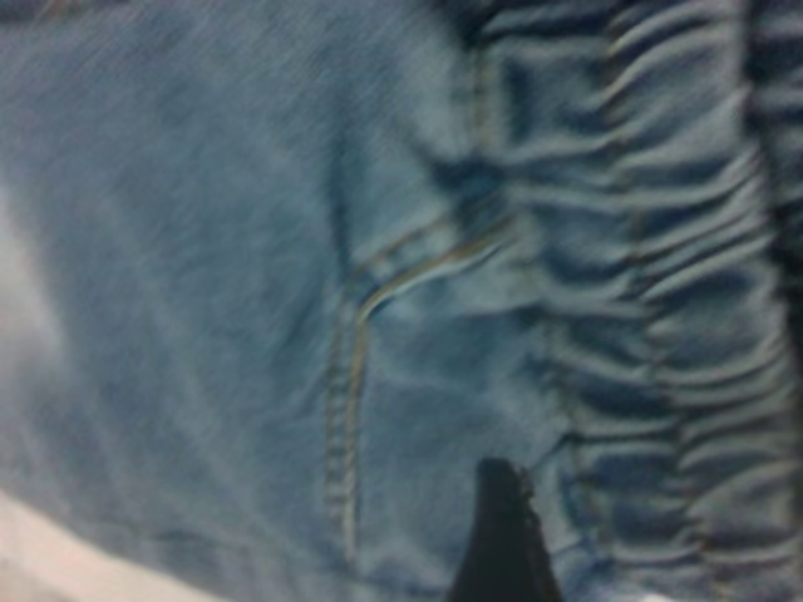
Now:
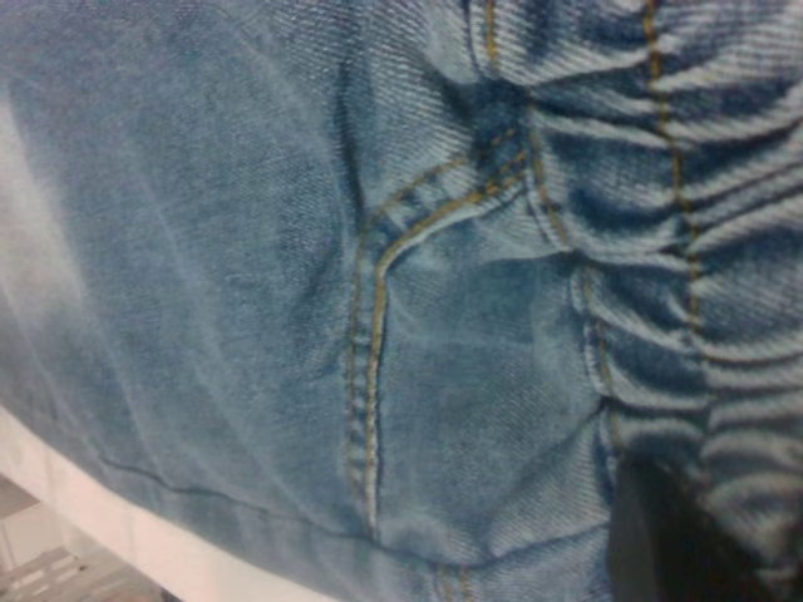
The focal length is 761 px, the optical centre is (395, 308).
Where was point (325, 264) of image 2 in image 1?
[307, 311]
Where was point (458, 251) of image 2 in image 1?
[433, 299]
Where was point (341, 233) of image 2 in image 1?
[324, 284]
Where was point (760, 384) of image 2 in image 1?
[695, 406]
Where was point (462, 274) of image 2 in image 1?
[437, 319]
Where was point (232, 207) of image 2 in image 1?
[215, 262]
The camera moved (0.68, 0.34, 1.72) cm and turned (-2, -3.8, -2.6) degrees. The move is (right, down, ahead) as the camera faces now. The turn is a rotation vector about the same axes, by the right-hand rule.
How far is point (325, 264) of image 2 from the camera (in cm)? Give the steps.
Match in image 1: (307, 311)
Lens distortion: small
With the camera's turn undone = (307, 311) rotated by (2, 3.8, 2.6) degrees = (358, 282)
Shift in x = 358 − 325 = 33 px
Pixels from centre = 358 − 395 = -37 px
Depth = (focal length × move right − pixels from centre × move ahead) / shift = (761 × 0.68 − (-37) × 1.72) / 33 = (517.48 − (-63.64)) / 33 = 581.12 / 33 = 17.6 cm
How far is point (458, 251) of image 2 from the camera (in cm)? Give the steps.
Match in image 1: (433, 299)
Lens distortion: small
With the camera's turn undone = (433, 299) rotated by (2, 3.8, 2.6) degrees = (485, 275)
Shift in x = 485 − 458 = 27 px
Pixels from centre = 485 − 395 = 90 px
Depth = (focal length × move right − pixels from centre × move ahead) / shift = (761 × 0.68 − 90 × 1.72) / 27 = (517.48 − 154.8) / 27 = 362.68 / 27 = 13.4 cm
